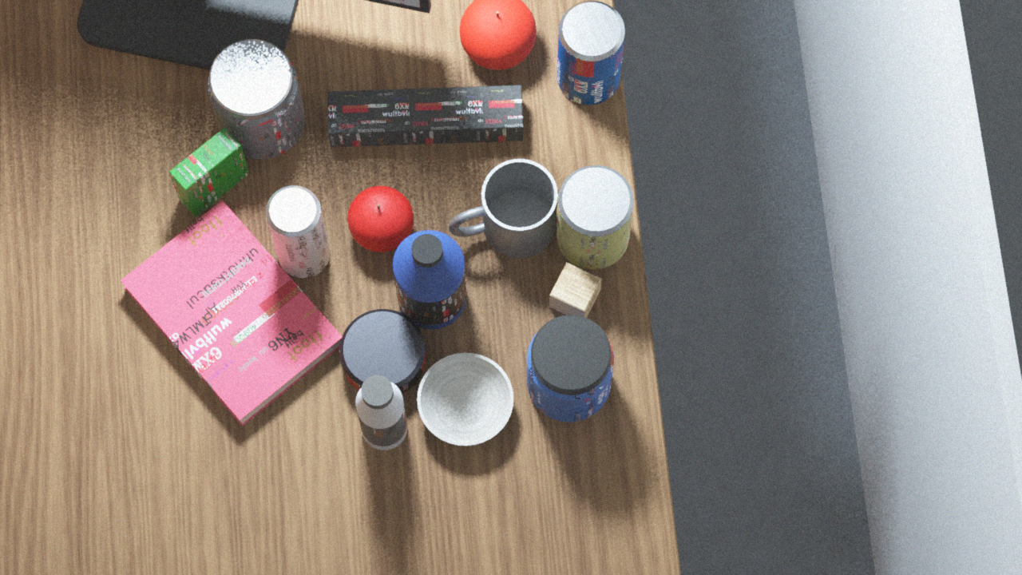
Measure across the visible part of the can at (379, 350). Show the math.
True span ≈ 8.5 cm
Opposite edges: (339, 348), (425, 353)
Apparent span = √((425 - 339)² + (353 - 348)²) = 86 px
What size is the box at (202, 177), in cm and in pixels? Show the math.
True span ≈ 8.0 cm
Opposite edges: (179, 196), (241, 146)
Apparent span = √((241 - 179)² + (196 - 146)²) = 80 px
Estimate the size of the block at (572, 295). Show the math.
True span ≈ 4.6 cm
Opposite edges: (564, 313), (585, 271)
Apparent span = √((585 - 564)² + (313 - 271)²) = 47 px
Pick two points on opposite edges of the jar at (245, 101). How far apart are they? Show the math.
True span ≈ 8.8 cm
Opposite edges: (213, 111), (298, 86)
Apparent span = √((298 - 213)² + (111 - 86)²) = 89 px
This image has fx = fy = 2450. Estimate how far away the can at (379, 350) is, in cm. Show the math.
Distance = focal length · true span / apparent span = 2450 · 8.5 / 86 = 242.2 cm
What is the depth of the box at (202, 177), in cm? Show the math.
Distance = focal length · true span / apparent span = 2450 · 8.0 / 80 = 245.0 cm
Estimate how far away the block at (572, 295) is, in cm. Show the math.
Distance = focal length · true span / apparent span = 2450 · 4.6 / 47 = 239.8 cm
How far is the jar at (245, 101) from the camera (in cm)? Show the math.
Distance = focal length · true span / apparent span = 2450 · 8.8 / 89 = 242.2 cm
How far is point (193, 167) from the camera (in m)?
2.435
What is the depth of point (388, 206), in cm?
244.3
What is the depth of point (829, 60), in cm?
309.6
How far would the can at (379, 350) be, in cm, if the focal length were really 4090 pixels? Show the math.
Distance = focal length · true span / apparent span = 4090 · 8.5 / 86 = 404.2 cm
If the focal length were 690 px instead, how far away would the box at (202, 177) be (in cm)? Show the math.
Distance = focal length · true span / apparent span = 690 · 8.0 / 80 = 69.0 cm
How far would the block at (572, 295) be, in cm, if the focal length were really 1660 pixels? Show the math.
Distance = focal length · true span / apparent span = 1660 · 4.6 / 47 = 162.5 cm
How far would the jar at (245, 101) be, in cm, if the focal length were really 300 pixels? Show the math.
Distance = focal length · true span / apparent span = 300 · 8.8 / 89 = 29.7 cm
